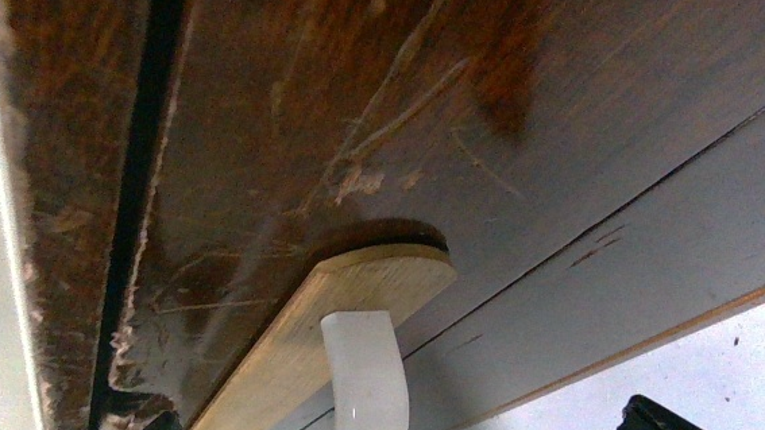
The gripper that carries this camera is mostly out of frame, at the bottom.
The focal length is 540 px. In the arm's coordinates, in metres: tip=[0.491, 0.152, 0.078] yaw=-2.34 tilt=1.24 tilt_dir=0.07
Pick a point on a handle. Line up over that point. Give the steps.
Handle: pixel (367, 396)
Going straight down, the gripper lands at: (375, 415)
Offset right in the picture ≈ 0.006 m
Offset up in the picture ≈ 0.003 m
Picture right, in the arm's axes = (cos(yaw), sin(yaw)) = (cos(-2.34), sin(-2.34)) = (-0.696, -0.718)
Picture up, in the arm's axes = (-sin(yaw), cos(yaw)) = (0.718, -0.696)
Move = offset right × picture right + offset up × picture up = 0.006 × (-0.696, -0.718) + 0.003 × (0.718, -0.696) = (-0.002, -0.006) m
New position = tip + move = (0.491, 0.152) + (-0.002, -0.006) = (0.489, 0.146) m
Length of the move = √((-0.002)² + (-0.006)²) = 0.006 m
Lined up to begin with (within 0.02 m)? 0.006 < 0.02, so yes
